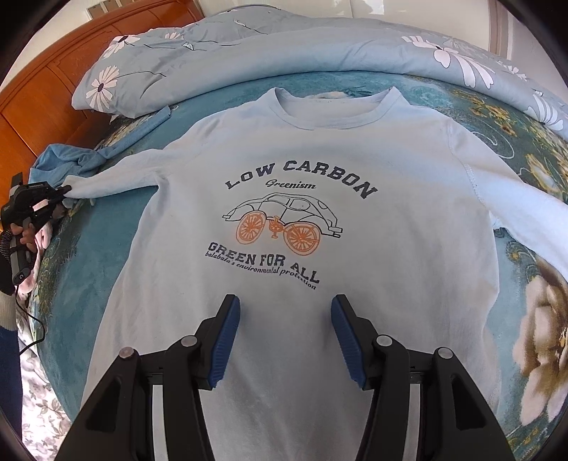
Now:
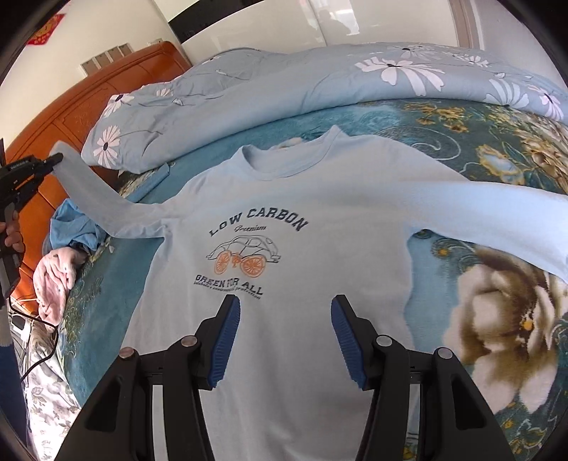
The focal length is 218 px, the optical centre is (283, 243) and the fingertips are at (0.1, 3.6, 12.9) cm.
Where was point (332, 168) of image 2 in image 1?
[394, 131]
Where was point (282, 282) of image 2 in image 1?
[346, 267]
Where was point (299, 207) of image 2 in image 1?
[360, 169]
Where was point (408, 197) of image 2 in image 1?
[483, 187]
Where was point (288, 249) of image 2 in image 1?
[352, 221]
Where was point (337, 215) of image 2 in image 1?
[412, 188]
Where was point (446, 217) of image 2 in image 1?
[517, 219]
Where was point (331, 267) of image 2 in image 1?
[414, 254]
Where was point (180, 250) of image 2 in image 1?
[180, 205]
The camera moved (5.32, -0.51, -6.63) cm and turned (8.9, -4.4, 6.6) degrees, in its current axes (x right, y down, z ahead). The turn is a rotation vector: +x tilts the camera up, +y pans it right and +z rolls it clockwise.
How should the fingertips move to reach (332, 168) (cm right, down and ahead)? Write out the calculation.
Match in image 1: (394, 131)
Lens distortion: too large to triangulate
Estimated depth ≈ 25.2 cm
Right of the camera ≈ 6.1 cm
Down from the camera ≈ -9.3 cm
From the fingertips = (right, down, depth) − fingertips = (6.1, -9.3, 25.2) − (0.1, 3.6, 12.9) = (6.0, -12.9, 12.3) cm
Between the fingers? no
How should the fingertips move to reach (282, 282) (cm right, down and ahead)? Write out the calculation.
Match in image 1: (346, 267)
Lens distortion: small
Without the rotation = (346, 267) rotated by (-8.9, 4.4, -6.6) degrees = (371, 294)
Shift in x = 371 − 282 = 89 px
Pixels from centre = 371 − 283 = 88 px
Depth = (focal length × move right − pixels from centre × move ahead) / shift = (218 × 5.32 − 88 × (-6.63)) / 89 = (1159.76 − (-583.44)) / 89 = 1743.2 / 89 = 19.6 cm
Right of the camera = (x − centre x) × depth / focal length = (282 − 283) × 19.6 / 218 = -0.1 cm
Down from the camera = (y − centre y) × depth / focal length = (282 − 243) × 19.6 / 218 = 3.5 cm
From the fingertips = (right, down, depth) − fingertips = (-0.1, 3.5, 19.6) − (0.1, 3.6, 12.9) = (-0.2, -0.1, 6.7) cm
Between the fingers? no
